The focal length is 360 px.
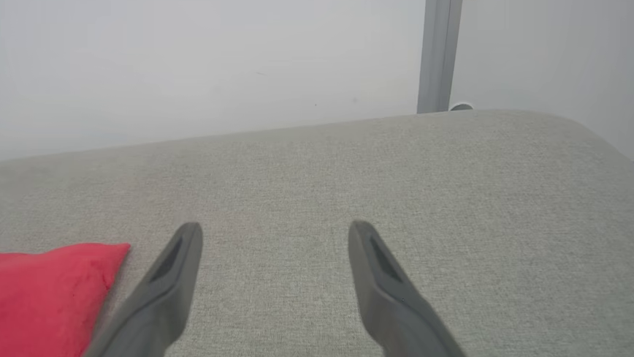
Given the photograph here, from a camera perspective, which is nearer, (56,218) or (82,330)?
(82,330)

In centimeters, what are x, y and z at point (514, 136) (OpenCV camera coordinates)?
(19.4, -4.2, 38.2)

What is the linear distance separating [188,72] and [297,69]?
0.185 meters

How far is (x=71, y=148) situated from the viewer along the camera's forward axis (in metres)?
0.644

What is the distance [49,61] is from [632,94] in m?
1.051

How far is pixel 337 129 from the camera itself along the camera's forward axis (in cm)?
42.1

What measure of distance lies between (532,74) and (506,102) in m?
0.061

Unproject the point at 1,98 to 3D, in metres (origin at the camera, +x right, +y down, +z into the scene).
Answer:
(-0.571, -0.146, 0.573)

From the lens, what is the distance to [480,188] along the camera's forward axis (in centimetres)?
32.2

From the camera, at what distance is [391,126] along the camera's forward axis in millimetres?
416

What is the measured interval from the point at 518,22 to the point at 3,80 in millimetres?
889

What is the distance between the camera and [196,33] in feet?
1.808

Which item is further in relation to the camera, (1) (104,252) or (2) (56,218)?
(2) (56,218)

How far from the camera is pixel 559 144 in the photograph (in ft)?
1.199

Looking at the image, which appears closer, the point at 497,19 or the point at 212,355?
the point at 212,355

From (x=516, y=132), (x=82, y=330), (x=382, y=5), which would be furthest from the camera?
(x=382, y=5)

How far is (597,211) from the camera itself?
0.291m

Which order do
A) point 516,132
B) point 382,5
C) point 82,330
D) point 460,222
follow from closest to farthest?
1. point 82,330
2. point 460,222
3. point 516,132
4. point 382,5

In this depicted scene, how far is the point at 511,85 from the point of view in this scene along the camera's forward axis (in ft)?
2.274

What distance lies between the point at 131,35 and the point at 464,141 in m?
0.509

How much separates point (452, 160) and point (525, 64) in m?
0.437

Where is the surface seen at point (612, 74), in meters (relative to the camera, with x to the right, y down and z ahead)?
(0.527, -0.187, 0.699)

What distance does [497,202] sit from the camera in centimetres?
30.6
